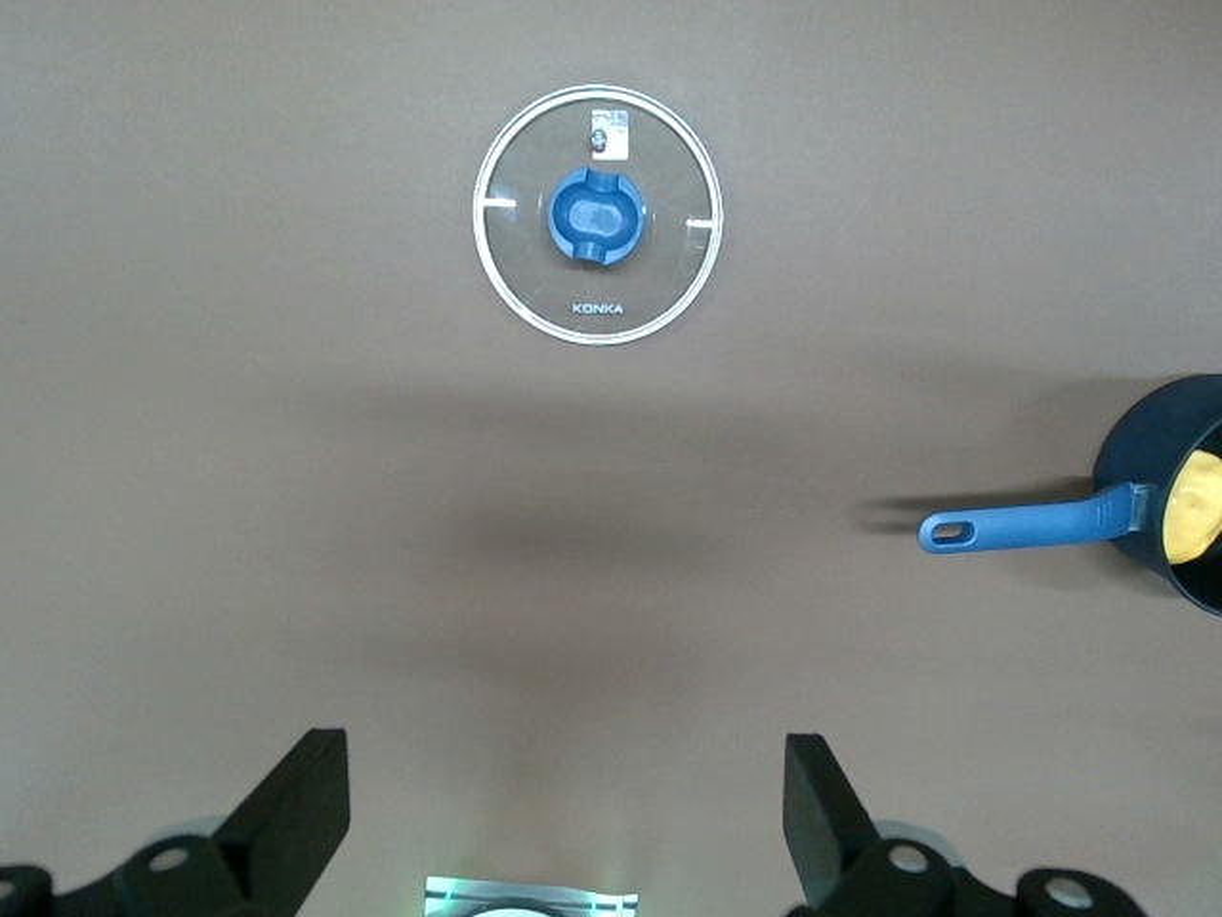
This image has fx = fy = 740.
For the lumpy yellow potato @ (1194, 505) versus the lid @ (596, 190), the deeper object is the lumpy yellow potato.
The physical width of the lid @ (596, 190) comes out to 17.0 cm.
